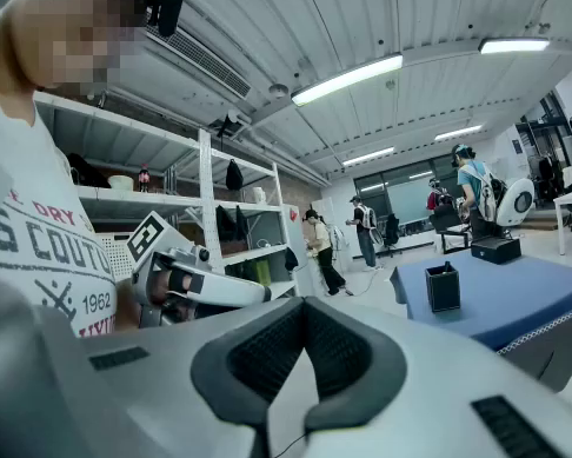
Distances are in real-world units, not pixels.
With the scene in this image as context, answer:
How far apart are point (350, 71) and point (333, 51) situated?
15.02 inches

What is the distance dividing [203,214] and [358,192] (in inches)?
176.24

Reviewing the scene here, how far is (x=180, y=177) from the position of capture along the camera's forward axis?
156.5 centimetres

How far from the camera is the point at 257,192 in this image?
1690 mm

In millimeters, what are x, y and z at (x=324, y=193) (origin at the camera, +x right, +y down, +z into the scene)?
(1103, -1016, 4978)

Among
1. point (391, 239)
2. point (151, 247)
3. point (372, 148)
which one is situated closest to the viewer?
point (151, 247)

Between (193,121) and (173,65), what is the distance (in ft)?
2.159

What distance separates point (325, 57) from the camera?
4.299 feet

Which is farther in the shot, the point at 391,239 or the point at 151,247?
the point at 391,239

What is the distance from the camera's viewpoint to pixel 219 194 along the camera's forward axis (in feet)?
6.572

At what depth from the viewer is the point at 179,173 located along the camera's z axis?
1.481m

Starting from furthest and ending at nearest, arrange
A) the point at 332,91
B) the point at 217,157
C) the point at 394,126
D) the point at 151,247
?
the point at 394,126, the point at 332,91, the point at 217,157, the point at 151,247

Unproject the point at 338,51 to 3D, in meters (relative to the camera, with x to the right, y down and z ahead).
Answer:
(0.485, -1.795, 1.223)

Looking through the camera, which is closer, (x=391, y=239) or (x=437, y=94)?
(x=437, y=94)

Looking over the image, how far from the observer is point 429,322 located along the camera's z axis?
365 millimetres

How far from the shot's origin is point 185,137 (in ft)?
5.548

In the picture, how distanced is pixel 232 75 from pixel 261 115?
781 millimetres

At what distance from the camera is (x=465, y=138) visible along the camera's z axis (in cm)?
300.8

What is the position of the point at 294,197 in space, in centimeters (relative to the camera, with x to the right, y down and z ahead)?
(17.9, -66.4, 368.2)

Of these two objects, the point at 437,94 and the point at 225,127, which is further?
the point at 437,94

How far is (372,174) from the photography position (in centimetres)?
446.9

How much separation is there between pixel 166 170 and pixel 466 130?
5.167 m

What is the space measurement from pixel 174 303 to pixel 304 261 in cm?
213.0
